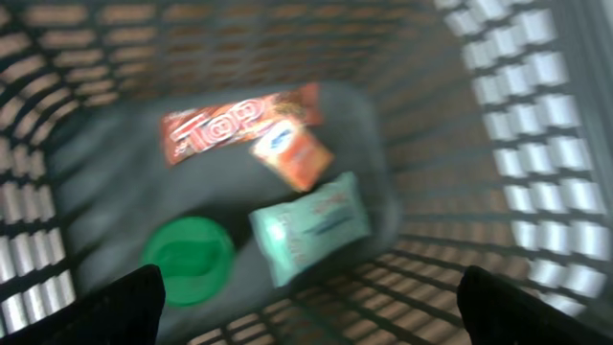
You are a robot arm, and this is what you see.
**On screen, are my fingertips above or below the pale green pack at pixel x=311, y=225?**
below

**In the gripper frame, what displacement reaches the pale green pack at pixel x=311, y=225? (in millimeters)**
right 4 mm, down 126 mm and forward 204 mm

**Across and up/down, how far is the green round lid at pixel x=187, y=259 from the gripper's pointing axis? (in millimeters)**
left 95 mm and down 97 mm

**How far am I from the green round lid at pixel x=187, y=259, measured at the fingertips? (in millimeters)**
roughly 180 mm

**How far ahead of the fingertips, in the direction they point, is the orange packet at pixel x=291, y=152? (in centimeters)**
roughly 23.6 cm

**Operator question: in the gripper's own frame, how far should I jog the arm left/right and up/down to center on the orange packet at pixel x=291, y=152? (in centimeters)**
left 1.8 cm and down 5.5 cm

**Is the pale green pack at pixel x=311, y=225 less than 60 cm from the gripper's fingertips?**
yes

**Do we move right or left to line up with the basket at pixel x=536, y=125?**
right

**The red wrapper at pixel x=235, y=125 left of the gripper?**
yes

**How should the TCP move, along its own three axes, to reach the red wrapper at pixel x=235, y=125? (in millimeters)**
left 76 mm, down 26 mm and forward 241 mm

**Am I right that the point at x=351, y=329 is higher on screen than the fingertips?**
no

